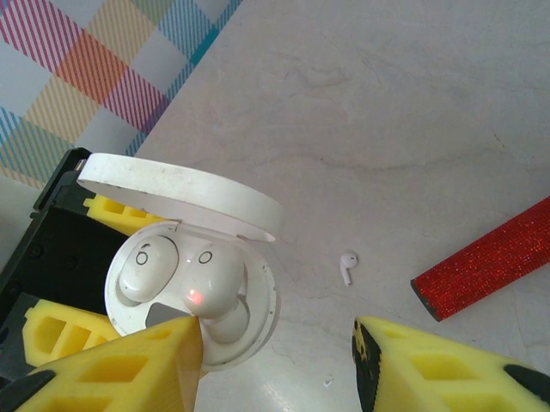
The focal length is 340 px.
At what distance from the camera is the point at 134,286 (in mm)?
101

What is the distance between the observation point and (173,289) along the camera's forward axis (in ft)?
0.332

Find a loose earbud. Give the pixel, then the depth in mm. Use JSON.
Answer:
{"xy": [347, 266], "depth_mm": 341}

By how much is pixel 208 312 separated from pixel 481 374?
62 mm

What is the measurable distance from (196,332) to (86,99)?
626mm

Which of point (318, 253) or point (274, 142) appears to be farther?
point (274, 142)

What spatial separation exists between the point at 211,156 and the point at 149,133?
0.186m

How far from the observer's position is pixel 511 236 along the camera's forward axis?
25.2 centimetres

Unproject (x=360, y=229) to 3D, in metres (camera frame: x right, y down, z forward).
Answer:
(0.094, 0.024, 0.355)

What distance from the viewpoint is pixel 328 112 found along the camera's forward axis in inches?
17.03

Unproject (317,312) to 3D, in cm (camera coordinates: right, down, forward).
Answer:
(4.8, 10.8, 34.7)

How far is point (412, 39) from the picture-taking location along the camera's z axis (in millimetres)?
407

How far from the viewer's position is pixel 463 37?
0.374m

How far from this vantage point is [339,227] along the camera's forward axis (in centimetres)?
36.9

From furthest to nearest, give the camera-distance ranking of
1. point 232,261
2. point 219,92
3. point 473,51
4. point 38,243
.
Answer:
point 219,92 → point 473,51 → point 38,243 → point 232,261

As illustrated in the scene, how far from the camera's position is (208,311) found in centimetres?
8.9

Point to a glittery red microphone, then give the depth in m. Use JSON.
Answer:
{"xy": [481, 266], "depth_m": 0.256}

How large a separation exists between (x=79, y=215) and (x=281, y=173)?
0.308 meters
